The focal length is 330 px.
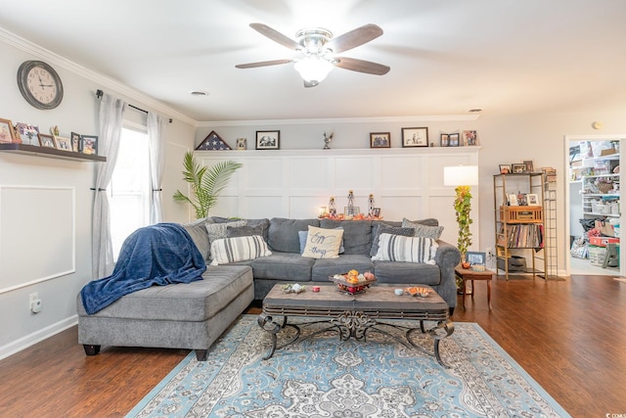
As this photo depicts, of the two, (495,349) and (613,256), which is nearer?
(495,349)

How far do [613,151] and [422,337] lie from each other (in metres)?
5.85

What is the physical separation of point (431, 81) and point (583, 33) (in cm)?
134

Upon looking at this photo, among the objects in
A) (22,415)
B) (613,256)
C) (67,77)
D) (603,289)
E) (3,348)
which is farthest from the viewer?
(613,256)

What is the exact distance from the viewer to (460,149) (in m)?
5.02

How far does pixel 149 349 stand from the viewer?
2609 millimetres

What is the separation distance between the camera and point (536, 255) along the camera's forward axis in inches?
206

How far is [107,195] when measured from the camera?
3.47 m

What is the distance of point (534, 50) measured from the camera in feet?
9.33

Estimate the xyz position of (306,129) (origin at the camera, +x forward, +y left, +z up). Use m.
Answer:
(5.43, 0.11, 1.31)

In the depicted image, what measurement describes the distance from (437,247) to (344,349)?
1666mm

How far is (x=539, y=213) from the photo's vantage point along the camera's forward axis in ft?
15.9

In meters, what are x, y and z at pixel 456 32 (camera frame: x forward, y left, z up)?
(2.53, -1.11, 1.36)

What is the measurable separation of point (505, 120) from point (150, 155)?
5.26 meters

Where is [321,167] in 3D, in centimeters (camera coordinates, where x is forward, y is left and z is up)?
(530, -13, 66)

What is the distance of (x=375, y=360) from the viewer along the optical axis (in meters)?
2.39

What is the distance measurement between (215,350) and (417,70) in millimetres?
3186

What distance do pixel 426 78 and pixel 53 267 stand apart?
4.08m

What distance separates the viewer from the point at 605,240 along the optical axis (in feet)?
19.1

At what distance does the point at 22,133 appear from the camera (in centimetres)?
261

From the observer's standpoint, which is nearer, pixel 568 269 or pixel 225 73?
pixel 225 73

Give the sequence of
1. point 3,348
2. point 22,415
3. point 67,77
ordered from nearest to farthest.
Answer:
point 22,415, point 3,348, point 67,77

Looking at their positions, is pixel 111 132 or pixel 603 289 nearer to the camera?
pixel 111 132
